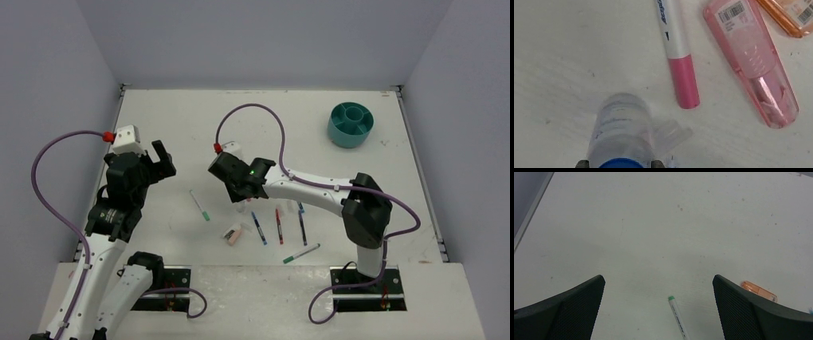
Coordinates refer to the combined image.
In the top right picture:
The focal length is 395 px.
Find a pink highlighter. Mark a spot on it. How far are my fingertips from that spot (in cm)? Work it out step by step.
Where the fingertips would meet: at (623, 162), depth ~ 14.9 cm
Pink highlighter: at (751, 55), depth ~ 21.3 cm
Forward = object depth - fingertip depth = 21.3 - 14.9 = 6.4 cm
Right of the fingertips ~ 6.9 cm
Down from the fingertips ~ -5.0 cm
Straight-line distance = sqrt(forward**2 + right**2 + down**2) = sqrt(6.4**2 + 6.9**2 + (-5.0)**2) = 10.7 cm
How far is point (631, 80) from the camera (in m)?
0.230
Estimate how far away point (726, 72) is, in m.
0.229
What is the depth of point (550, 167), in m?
0.245
